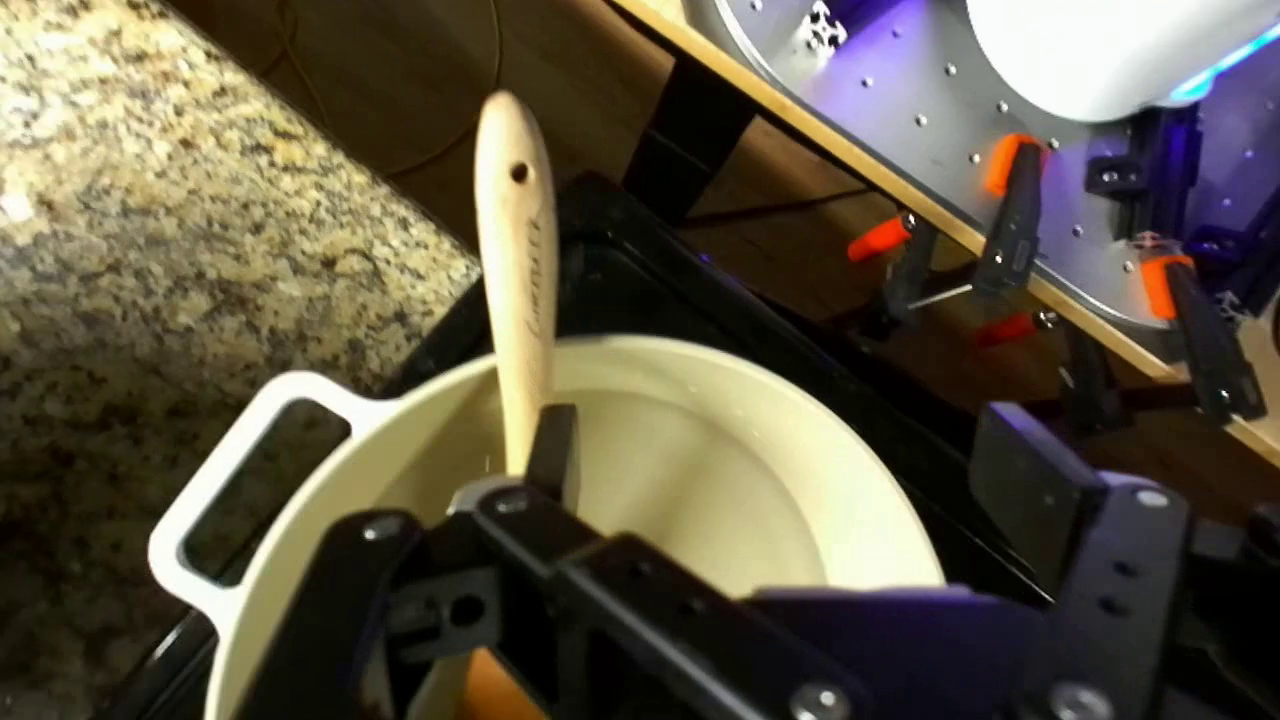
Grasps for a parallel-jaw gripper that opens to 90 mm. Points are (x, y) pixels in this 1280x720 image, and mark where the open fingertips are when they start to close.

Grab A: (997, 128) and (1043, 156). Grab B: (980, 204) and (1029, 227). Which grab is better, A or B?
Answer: B

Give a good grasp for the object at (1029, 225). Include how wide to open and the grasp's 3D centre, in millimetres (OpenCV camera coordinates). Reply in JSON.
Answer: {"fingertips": [[965, 200], [1030, 315]], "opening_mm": 76, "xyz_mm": [204, -60, 422]}

